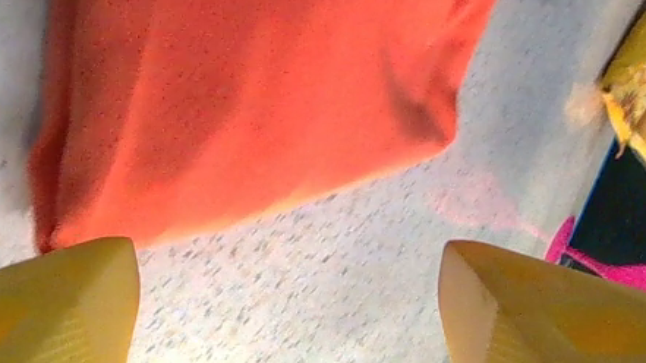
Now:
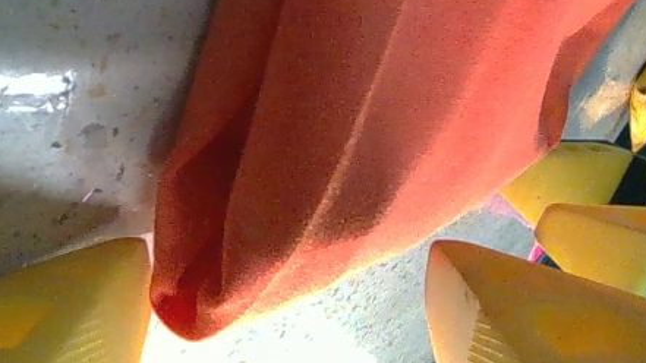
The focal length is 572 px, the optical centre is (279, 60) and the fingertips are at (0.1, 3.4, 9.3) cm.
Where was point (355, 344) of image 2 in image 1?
[308, 335]
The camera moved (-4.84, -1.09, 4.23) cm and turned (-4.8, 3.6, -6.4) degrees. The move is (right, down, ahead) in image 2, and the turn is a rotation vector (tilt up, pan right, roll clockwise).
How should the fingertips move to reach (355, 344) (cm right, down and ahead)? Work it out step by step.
In image 1: (308, 335)
Lens distortion: small
Without the rotation = (308, 335) rotated by (4.8, -3.6, 6.4) degrees = (245, 278)
Shift in x = 245 - 355 = -110 px
Pixels from centre = 245 - 279 = -34 px
Depth = (focal length · move right - pixels from centre · move ahead) / shift = (572 · (-4.84) - (-34) · 4.23) / (-110) = (-2768.48 - (-143.82)) / (-110) = -2624.66 / (-110) = 23.9 cm
Right of the camera = (x - centre x) · depth / focal length = (355 - 279) · 23.9 / 572 = 3.2 cm
Down from the camera = (y - centre y) · depth / focal length = (344 - 60) · 23.9 / 572 = 11.9 cm
From the fingertips = (right, down, depth) - fingertips = (3.2, 11.9, 23.9) - (0.1, 3.4, 9.3) = (3.1, 8.5, 14.6) cm
If I closed now, would that point be between the fingertips? no
